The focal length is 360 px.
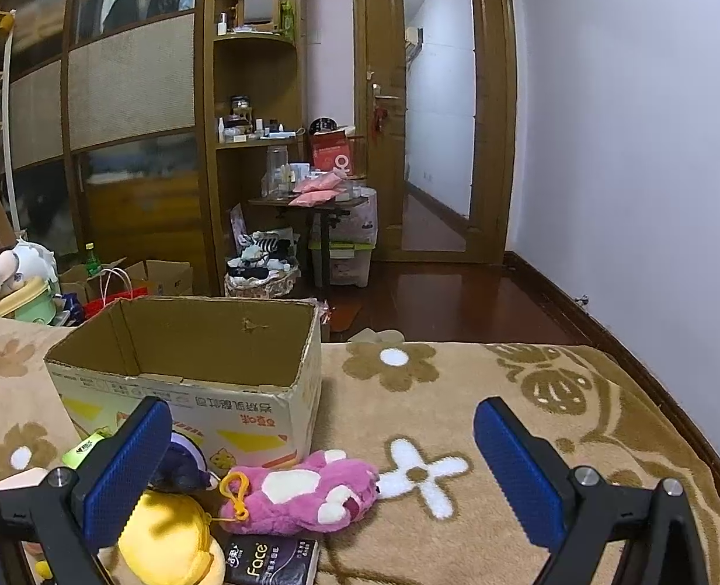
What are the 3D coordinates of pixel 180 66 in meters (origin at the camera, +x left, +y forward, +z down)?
(0.652, 1.043, -0.864)

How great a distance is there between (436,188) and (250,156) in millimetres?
1060

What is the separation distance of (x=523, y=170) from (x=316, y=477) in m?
2.103

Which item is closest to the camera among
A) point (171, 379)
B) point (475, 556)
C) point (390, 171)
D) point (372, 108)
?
point (475, 556)

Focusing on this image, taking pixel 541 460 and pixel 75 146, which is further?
pixel 75 146

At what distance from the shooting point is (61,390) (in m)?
0.242

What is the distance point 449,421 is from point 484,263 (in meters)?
1.929

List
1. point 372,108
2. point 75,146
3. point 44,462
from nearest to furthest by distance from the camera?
1. point 44,462
2. point 75,146
3. point 372,108

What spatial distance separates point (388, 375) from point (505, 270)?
1.915m

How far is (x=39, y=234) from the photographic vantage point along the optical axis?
133.2 cm

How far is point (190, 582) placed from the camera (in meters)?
0.153

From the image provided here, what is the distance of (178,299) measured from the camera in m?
0.360

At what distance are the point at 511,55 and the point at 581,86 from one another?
1.948ft

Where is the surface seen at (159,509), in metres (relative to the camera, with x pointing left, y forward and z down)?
(0.138, 0.193, 0.155)

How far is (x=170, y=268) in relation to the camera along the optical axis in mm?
1229

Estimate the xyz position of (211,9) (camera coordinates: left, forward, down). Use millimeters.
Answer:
(516, 949, -1065)

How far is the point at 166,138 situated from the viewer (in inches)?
48.91

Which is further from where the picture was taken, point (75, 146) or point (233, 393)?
point (75, 146)

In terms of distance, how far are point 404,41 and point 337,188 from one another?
111.8 centimetres

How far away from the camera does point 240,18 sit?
1.148m

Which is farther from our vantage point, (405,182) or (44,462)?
(405,182)

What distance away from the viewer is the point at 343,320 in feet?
4.755

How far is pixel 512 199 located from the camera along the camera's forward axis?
197.4 centimetres
